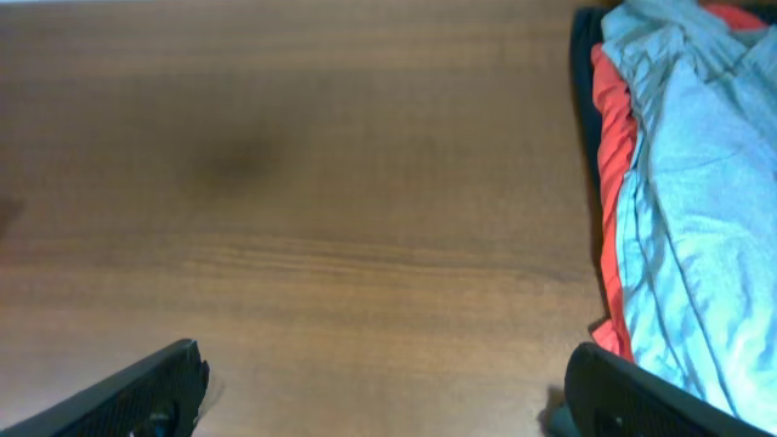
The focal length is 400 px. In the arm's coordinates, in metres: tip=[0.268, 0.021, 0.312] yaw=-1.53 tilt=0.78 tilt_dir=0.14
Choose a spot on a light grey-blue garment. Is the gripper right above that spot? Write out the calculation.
Light grey-blue garment: at (697, 200)
Going straight down, the gripper lands at: (417, 360)
Error right in the picture ≈ 0.268 m
Error up in the picture ≈ 0.142 m
Picture right, in the arm's axes = (cos(yaw), sin(yaw)) = (cos(-1.53), sin(-1.53)) = (0.041, -0.999)
Picture up, in the arm's axes = (-sin(yaw), cos(yaw)) = (0.999, 0.041)
Move = error right × picture right + error up × picture up = 0.268 × (0.041, -0.999) + 0.142 × (0.999, 0.041) = (0.153, -0.262) m
New position = tip + move = (0.268, 0.021) + (0.153, -0.262) = (0.421, -0.241) m
Length of the move = √(0.153² + (-0.262)²) = 0.303 m
Lined up (within 0.02 m)? 0.303 ≥ 0.02, so no
